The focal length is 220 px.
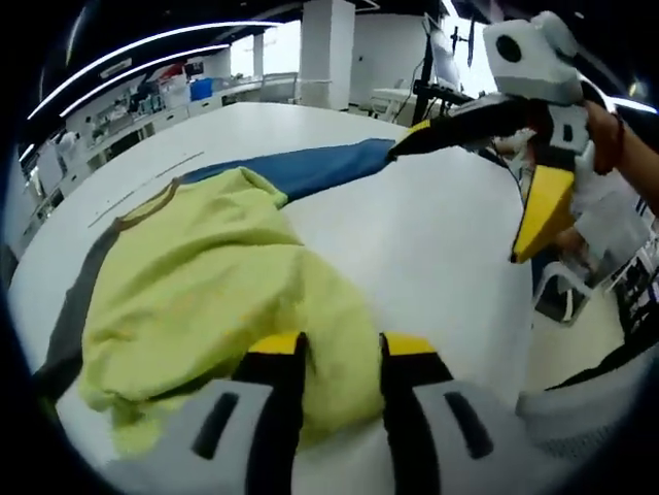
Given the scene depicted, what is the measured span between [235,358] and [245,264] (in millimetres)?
71

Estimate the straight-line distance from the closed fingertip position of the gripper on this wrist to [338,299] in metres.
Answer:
0.018

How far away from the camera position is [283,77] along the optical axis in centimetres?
198.3

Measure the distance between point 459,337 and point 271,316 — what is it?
133mm

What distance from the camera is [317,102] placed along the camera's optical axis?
3431mm

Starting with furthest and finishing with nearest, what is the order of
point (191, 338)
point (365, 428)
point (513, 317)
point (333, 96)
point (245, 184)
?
point (333, 96) → point (245, 184) → point (513, 317) → point (191, 338) → point (365, 428)

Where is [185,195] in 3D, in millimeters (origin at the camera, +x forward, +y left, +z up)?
(233, 204, 63)

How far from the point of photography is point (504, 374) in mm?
105

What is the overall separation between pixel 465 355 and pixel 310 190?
0.756 ft

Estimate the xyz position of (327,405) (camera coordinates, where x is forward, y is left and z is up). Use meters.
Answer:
(0.086, 0.005, -0.081)

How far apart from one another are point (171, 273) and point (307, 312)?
0.132 metres

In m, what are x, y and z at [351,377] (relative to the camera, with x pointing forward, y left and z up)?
(0.095, -0.006, -0.068)

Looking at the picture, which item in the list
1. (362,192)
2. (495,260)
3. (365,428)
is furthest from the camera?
(362,192)

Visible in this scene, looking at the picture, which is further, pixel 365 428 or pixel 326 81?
pixel 326 81

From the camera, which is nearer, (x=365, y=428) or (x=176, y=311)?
(x=365, y=428)

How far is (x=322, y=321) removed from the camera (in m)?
0.122

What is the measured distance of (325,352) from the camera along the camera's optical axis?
10.7 cm

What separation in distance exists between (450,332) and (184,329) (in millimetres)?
190

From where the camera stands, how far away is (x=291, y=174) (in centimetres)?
27.6

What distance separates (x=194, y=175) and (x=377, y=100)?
9.804ft

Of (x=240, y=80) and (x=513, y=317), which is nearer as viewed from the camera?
(x=513, y=317)

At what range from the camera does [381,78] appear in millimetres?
3689

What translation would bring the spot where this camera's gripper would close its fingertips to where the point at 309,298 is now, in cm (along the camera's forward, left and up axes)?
(1.2, 1.6, 1.5)

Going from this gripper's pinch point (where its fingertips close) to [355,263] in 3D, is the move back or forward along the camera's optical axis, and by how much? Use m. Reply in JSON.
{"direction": "forward", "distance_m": 0.054}

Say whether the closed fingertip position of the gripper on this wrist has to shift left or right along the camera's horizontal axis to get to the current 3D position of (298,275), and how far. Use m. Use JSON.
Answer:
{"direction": "left", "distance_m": 0.025}

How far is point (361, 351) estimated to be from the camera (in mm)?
105

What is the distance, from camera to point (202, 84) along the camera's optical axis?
60.67 inches
